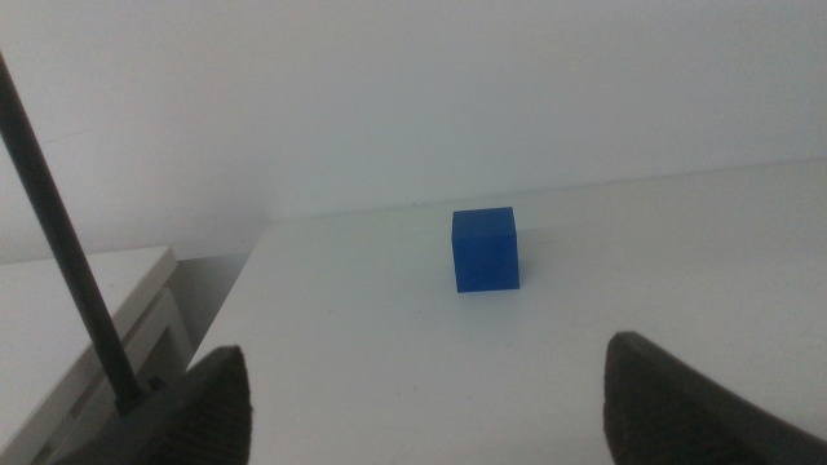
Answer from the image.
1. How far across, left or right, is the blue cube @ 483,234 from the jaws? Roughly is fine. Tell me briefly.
It's 51 millimeters to the right.
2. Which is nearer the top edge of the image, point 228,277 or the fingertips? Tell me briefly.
Point 228,277 is nearer the top of the image than the fingertips.
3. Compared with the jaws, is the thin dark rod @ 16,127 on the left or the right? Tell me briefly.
Left for the thin dark rod @ 16,127.
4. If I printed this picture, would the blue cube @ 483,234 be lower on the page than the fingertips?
No.
